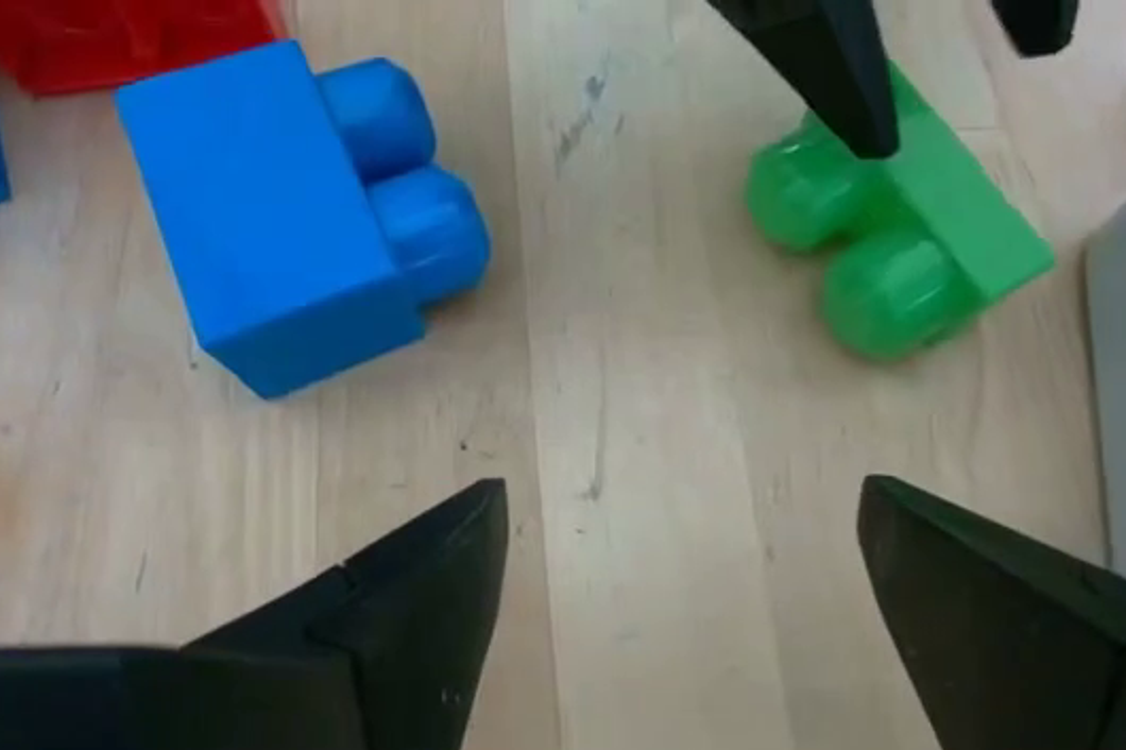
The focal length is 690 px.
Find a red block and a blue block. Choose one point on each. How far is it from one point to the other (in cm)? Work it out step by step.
Red block: pixel (75, 45), depth ≈ 16.4 cm
Blue block: pixel (317, 258), depth ≈ 13.2 cm
Gap across the image ≈ 9.3 cm
Depth gap = 16.4 − 13.2 = 3.2 cm
Distance = √(gap across the image² + depth gap²) = √(9.3² + 3.2²) = 9.8 cm
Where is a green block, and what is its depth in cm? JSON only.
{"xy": [931, 232], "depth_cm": 14.8}
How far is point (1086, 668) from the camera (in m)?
0.061
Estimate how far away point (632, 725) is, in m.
0.139
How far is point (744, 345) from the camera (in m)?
0.169
